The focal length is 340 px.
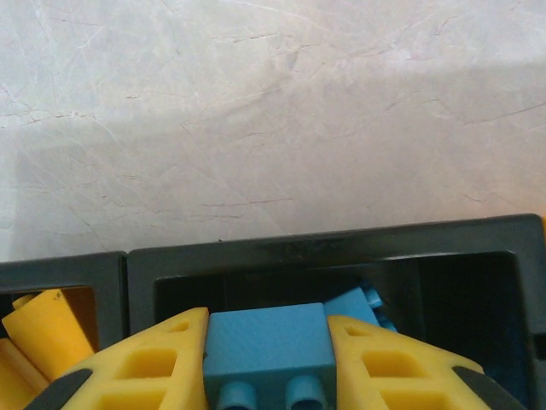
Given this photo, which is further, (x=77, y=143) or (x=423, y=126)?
(x=77, y=143)

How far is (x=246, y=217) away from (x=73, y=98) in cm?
12.3

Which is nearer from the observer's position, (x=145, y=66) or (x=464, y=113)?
(x=464, y=113)

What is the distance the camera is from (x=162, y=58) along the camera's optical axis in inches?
7.41

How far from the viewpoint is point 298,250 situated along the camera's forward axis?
3.77 inches

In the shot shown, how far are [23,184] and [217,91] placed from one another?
0.126m

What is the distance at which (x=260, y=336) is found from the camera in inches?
3.02

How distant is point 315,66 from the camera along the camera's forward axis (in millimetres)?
179

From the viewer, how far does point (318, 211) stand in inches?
6.85

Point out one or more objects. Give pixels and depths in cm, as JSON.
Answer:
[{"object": "held blue brick", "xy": [266, 337], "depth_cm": 7.6}]

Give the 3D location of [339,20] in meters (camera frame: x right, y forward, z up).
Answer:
(0.038, 0.178, 0.099)

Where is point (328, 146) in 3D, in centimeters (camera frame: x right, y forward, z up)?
(3.2, 17.5, 3.1)

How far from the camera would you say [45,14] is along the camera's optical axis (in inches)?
7.79

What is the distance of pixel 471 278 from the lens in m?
0.114

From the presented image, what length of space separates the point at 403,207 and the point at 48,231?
0.196 metres

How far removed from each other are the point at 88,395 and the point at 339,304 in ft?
0.330

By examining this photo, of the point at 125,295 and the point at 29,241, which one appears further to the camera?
the point at 29,241

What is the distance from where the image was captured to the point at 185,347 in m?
0.071
